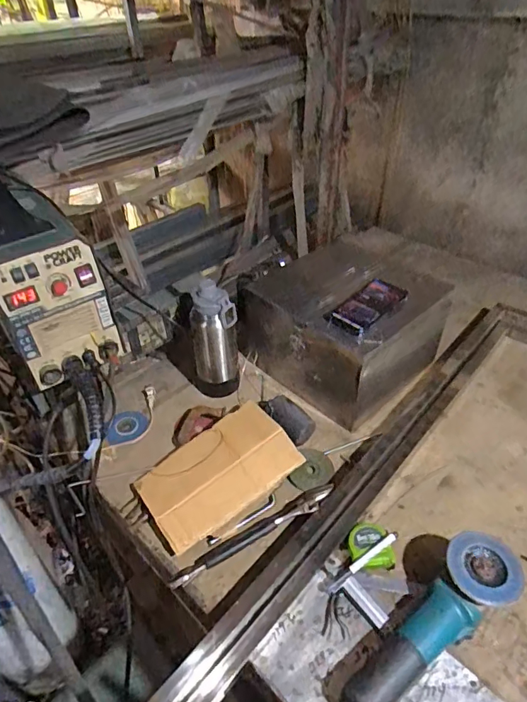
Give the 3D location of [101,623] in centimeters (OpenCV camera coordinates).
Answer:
(-48.9, 82.5, 140.4)

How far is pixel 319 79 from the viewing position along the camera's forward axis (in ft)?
4.977

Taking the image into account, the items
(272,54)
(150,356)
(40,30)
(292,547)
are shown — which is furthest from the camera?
(40,30)

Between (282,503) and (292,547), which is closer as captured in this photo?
(292,547)

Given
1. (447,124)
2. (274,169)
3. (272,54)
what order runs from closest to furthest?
(272,54)
(447,124)
(274,169)

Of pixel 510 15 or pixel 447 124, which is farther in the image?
pixel 447 124

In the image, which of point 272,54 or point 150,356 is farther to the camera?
point 272,54

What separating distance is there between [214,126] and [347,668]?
1210mm

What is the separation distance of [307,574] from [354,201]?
6.504 ft

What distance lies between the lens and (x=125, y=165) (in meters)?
1.161

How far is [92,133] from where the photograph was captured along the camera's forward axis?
1.013 m

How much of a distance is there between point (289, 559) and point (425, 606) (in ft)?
0.645

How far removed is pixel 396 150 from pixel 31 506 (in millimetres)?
2006

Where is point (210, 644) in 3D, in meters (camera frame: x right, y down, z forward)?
(-0.069, 0.384, 0.607)

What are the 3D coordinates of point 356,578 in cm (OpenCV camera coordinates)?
(13.7, 33.5, 68.3)

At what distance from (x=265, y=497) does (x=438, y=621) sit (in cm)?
30.3

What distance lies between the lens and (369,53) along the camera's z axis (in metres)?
1.769

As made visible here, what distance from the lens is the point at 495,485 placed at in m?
0.814

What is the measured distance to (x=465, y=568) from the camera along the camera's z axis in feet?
2.045

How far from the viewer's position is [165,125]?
45.76 inches

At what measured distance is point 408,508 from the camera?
2.582ft

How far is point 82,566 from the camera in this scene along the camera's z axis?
4.762 ft

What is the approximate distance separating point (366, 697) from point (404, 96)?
83.24 inches
